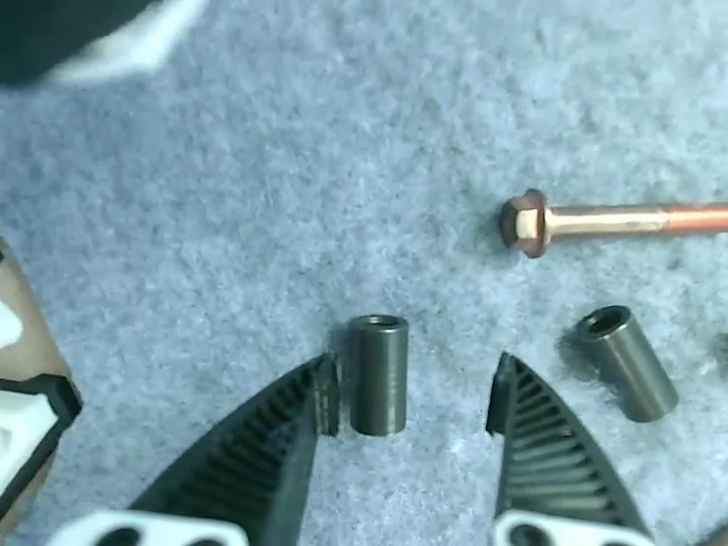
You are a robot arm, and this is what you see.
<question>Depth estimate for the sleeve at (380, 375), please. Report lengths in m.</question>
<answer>0.150 m</answer>
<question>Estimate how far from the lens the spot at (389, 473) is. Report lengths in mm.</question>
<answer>171 mm</answer>
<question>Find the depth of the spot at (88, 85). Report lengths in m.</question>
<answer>0.148 m</answer>
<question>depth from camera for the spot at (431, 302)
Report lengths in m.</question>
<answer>0.162 m</answer>
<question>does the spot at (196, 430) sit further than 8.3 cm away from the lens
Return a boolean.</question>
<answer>true</answer>
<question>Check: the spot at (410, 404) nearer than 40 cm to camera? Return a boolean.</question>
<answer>true</answer>
